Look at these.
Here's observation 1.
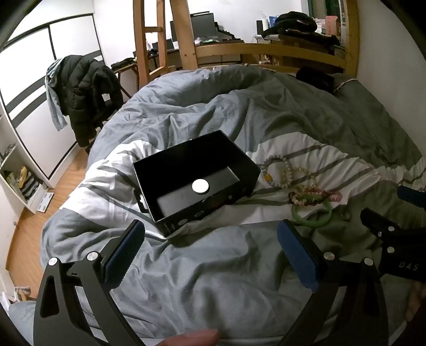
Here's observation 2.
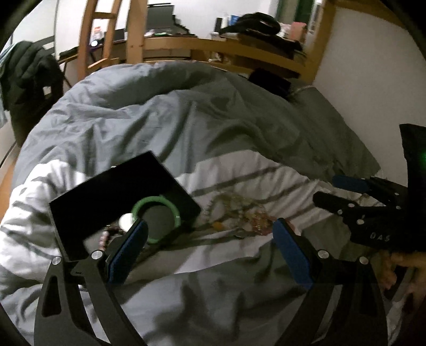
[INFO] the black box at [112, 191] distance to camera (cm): 21
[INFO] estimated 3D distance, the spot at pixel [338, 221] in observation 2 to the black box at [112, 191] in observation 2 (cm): 38
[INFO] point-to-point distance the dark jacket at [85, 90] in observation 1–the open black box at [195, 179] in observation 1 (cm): 128
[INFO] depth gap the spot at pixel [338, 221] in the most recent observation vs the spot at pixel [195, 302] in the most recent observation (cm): 8
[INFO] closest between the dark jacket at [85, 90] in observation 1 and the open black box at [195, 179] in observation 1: open black box
